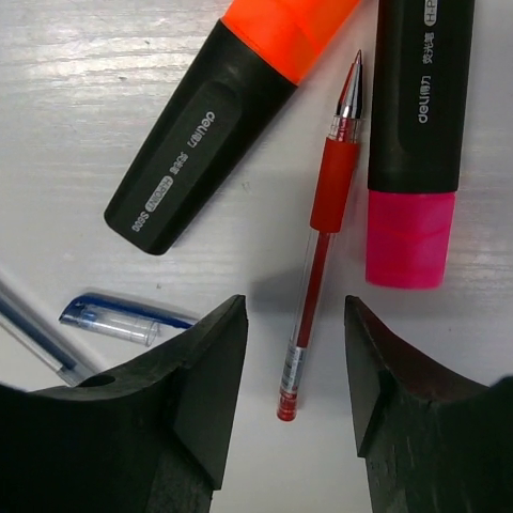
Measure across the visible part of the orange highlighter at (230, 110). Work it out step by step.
Real size ≈ 2.6 cm
Edges: (184, 76), (260, 133)
Apparent size = sqrt((260 - 184)^2 + (133 - 76)^2) = 95 px
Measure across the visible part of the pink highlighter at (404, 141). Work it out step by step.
Real size ≈ 2.7 cm
Edges: (369, 139), (461, 146)
Apparent size = sqrt((461 - 369)^2 + (146 - 139)^2) = 92 px
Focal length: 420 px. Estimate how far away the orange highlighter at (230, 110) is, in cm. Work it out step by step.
Distance from the camera = focal length * real size / apparent size = 420 * 2.6 / 95 = 11.5 cm
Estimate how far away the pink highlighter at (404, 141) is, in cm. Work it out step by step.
Distance from the camera = focal length * real size / apparent size = 420 * 2.7 / 92 = 12.3 cm
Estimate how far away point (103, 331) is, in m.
0.158
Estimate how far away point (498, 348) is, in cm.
16.0
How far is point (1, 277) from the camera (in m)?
0.156
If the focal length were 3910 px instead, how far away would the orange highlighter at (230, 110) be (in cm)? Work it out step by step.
Distance from the camera = focal length * real size / apparent size = 3910 * 2.6 / 95 = 107.0 cm
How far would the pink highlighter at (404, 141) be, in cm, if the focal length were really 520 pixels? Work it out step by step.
Distance from the camera = focal length * real size / apparent size = 520 * 2.7 / 92 = 15.3 cm
